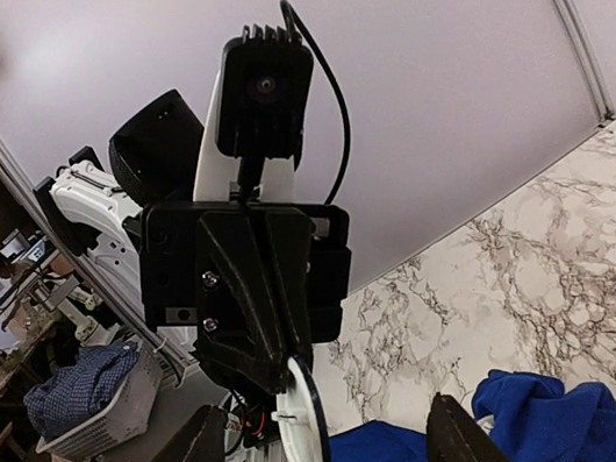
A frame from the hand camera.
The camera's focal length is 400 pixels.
The z-distance from the camera to the surface at <107, 29> is 553 millimetres.
From the lens, the surface at <281, 250> is about 151 millimetres away.
From the camera's viewpoint, the farther of the surface at <377, 78> and the surface at <339, 417> is the surface at <377, 78>.
Going straight from the surface at <271, 199> to the surface at <339, 417> covers 369 millimetres.
From the lens, the surface at <271, 199> is about 193 millimetres away.
In camera coordinates, the surface at <104, 121> has a depth of 615 millimetres.
